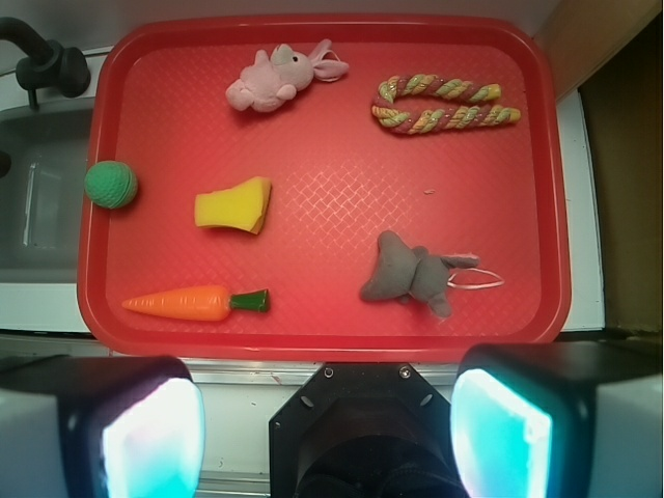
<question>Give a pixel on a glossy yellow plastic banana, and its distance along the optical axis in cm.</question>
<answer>no glossy yellow plastic banana visible</answer>
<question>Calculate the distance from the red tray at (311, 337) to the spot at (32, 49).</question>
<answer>about 35.9 cm</answer>
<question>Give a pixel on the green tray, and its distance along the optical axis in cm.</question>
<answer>not found</answer>
